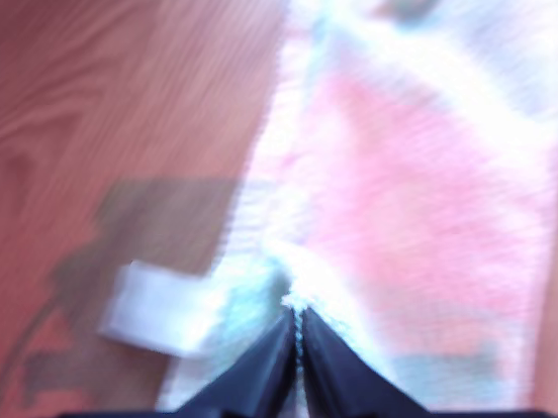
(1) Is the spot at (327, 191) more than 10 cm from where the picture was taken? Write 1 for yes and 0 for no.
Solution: 1
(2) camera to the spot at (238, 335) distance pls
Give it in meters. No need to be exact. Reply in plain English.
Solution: The distance from the camera to the spot at (238, 335) is 0.18 m.
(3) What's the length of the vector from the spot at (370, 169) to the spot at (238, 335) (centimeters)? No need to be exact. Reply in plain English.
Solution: distance from the spot at (370, 169) to the spot at (238, 335) is roughly 9 cm
